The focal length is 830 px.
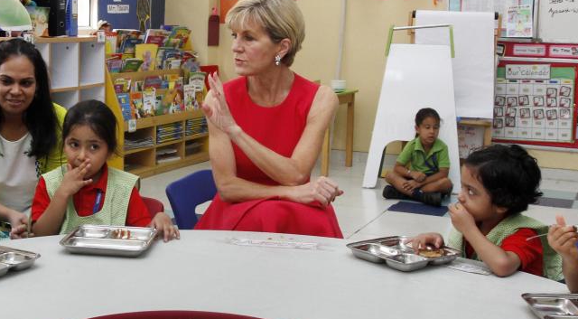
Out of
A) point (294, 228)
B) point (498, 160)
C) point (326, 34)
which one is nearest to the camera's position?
point (498, 160)

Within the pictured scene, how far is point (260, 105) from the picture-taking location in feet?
8.65

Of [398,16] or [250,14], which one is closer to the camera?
[250,14]

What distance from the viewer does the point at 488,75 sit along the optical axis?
5.66 meters

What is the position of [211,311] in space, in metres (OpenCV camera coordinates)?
(-0.14, 0.27, 1.47)

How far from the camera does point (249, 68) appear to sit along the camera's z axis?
255 cm

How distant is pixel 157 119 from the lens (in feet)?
18.6

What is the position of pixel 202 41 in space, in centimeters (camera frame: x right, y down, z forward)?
(-69, -95, 664)

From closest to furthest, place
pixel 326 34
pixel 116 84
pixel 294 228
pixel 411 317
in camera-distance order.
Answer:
pixel 411 317 → pixel 294 228 → pixel 116 84 → pixel 326 34

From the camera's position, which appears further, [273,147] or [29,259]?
[273,147]

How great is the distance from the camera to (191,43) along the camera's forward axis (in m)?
6.67

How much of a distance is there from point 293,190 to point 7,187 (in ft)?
2.81

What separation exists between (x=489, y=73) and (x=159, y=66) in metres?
2.29

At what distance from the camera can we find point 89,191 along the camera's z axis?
7.28 feet

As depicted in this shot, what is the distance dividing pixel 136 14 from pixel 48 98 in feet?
12.9

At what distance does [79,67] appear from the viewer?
4.96 meters

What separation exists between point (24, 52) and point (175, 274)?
1.07 m

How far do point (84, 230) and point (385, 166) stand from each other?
4.44 m

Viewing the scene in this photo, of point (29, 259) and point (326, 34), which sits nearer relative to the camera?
point (29, 259)

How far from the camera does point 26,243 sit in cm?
187

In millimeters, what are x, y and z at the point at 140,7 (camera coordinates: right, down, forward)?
(-1146, -1171, 6341)

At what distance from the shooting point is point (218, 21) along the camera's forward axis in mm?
6662

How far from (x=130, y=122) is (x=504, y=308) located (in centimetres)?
411
